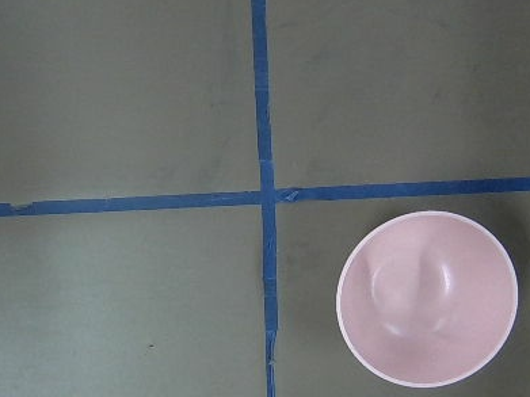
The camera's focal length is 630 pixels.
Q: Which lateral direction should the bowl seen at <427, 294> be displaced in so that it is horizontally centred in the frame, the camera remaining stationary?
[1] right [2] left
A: 2
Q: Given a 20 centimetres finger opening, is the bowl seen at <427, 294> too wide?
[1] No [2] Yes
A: 1
